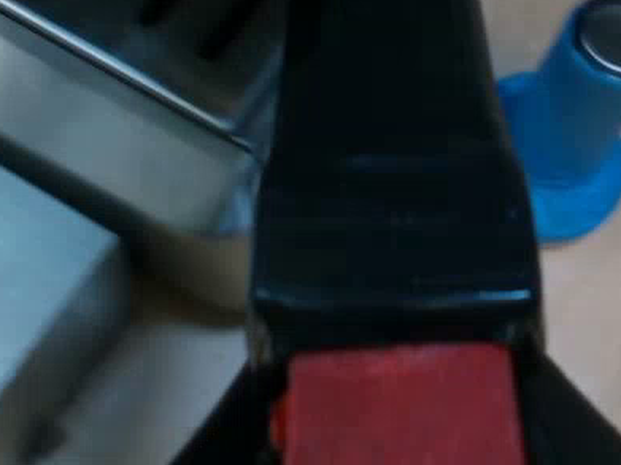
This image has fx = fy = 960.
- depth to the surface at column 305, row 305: 8.5 centimeters
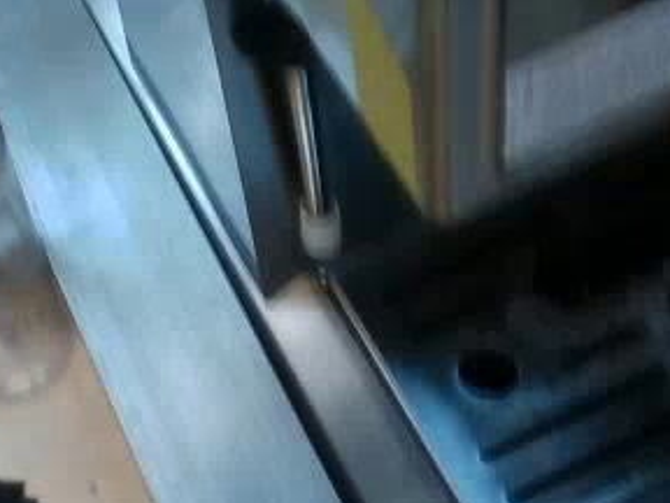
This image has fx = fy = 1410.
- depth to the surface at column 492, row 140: 24.6 centimeters
